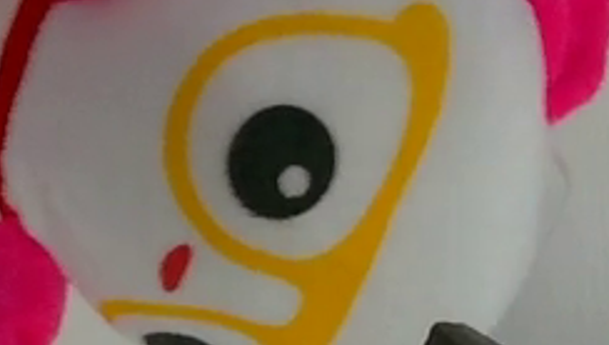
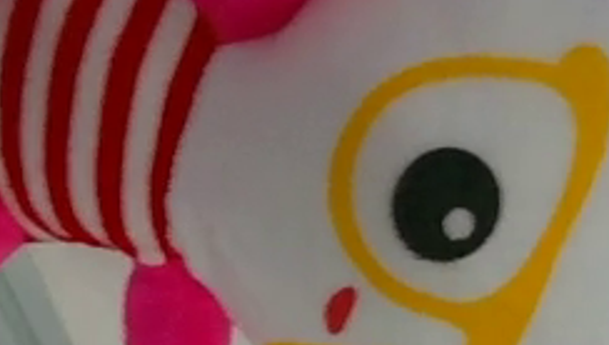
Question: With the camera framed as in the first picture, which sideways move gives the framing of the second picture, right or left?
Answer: left

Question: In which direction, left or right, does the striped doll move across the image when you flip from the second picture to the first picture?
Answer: left

